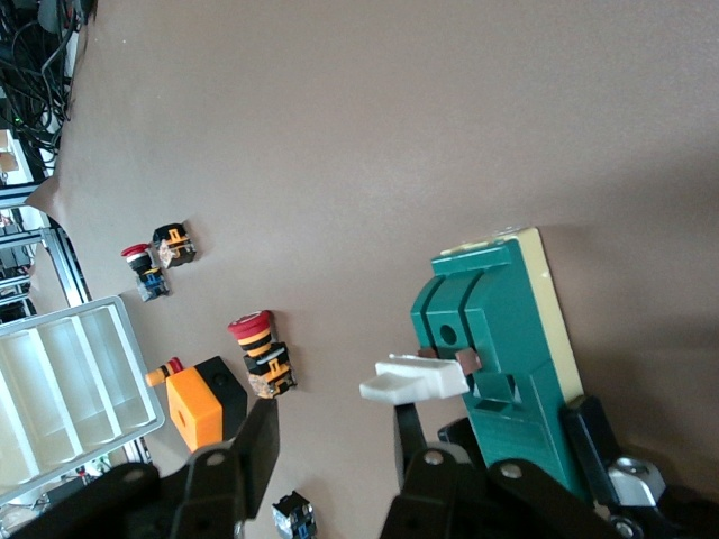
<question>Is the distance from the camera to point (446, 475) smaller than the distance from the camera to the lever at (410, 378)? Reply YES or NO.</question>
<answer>YES.</answer>
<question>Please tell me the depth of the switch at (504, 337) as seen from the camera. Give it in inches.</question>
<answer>About 6.5 inches.</answer>
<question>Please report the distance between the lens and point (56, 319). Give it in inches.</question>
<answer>About 31.9 inches.</answer>
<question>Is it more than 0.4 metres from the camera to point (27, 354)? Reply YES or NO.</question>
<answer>YES.</answer>
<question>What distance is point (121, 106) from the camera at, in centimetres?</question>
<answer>About 54.0 centimetres.</answer>
